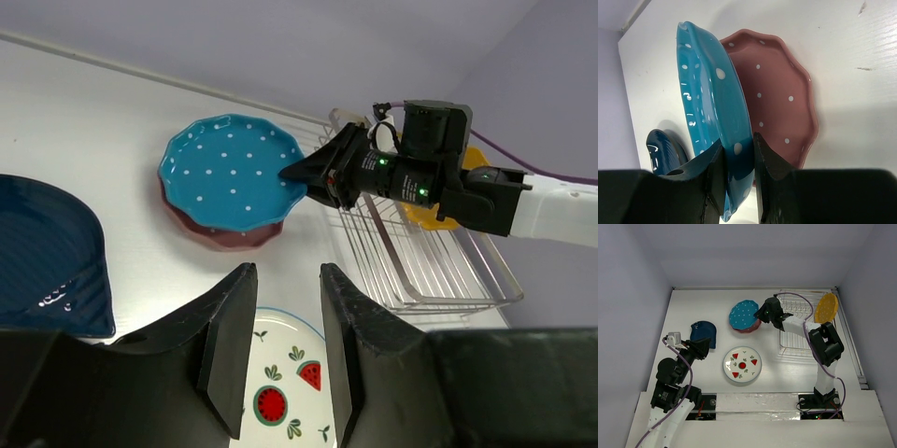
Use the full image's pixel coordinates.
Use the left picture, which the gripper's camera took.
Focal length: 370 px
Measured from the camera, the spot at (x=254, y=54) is 70.9 cm away.
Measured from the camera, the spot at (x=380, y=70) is 84.0 cm away.
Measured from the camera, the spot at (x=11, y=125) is 43.3 cm away.
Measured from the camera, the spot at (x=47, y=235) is 36.3 cm away.
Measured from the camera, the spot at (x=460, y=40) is 83.4 cm away.
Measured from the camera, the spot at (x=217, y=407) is 8.3 cm away.
